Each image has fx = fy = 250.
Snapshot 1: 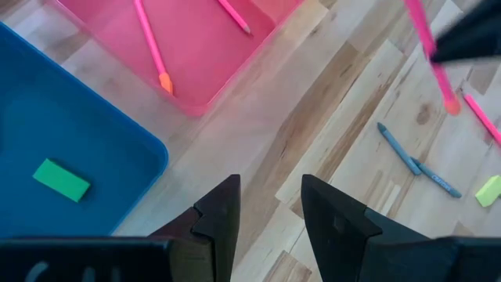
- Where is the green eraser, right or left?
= left
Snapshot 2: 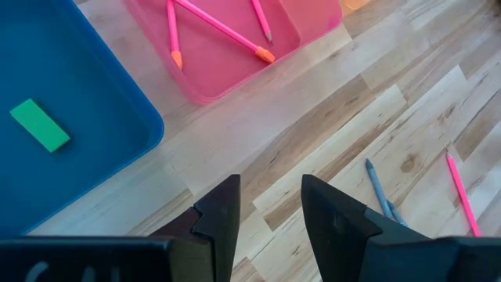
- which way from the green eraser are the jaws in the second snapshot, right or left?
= right
